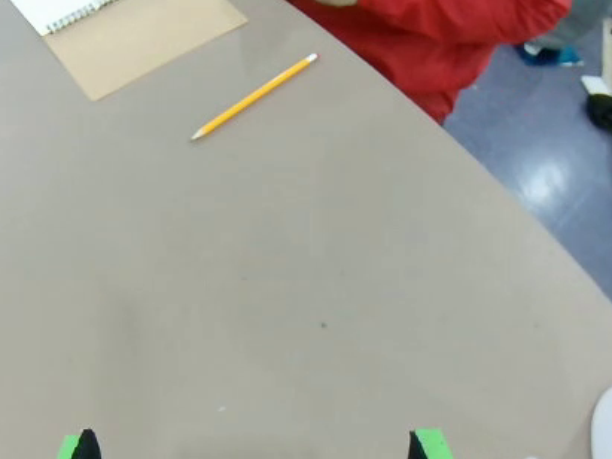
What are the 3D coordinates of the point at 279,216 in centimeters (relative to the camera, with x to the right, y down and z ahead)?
(-2.5, -1.2, 50.4)

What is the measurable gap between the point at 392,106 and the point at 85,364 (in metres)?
0.41

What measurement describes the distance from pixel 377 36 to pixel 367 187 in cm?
28.8

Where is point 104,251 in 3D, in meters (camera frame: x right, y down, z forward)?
(-0.182, 0.017, 0.465)

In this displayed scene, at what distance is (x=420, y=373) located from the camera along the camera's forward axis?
45.5 centimetres

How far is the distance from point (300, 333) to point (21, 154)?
1.103ft

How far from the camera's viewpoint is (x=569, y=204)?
1709mm

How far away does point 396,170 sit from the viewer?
54.6 centimetres

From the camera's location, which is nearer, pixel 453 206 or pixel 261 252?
pixel 261 252

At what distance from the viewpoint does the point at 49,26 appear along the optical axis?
574mm

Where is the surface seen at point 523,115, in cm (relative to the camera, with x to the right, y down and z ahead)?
(79.6, -42.9, 184.8)

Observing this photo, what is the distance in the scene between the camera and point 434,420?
1.436 ft

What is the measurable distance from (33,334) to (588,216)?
177.5 cm

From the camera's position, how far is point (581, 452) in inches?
17.36

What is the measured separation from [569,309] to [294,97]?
36.3 cm

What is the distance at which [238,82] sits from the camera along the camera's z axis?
0.57 metres

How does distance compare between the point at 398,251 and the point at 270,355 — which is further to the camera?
the point at 398,251

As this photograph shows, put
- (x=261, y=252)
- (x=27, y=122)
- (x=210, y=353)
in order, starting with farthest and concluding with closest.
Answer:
(x=27, y=122) → (x=261, y=252) → (x=210, y=353)

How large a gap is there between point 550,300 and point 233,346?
31.8 centimetres

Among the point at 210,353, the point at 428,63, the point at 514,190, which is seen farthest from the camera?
the point at 514,190

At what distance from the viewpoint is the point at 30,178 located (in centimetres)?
48.8

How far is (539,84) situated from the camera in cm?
194.0
